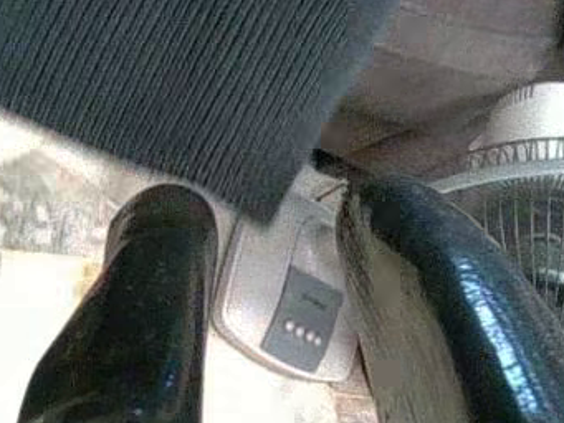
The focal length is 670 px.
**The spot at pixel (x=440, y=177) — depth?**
544 millimeters

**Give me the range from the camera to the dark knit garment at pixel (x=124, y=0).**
93 millimeters

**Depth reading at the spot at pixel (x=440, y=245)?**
75 millimeters

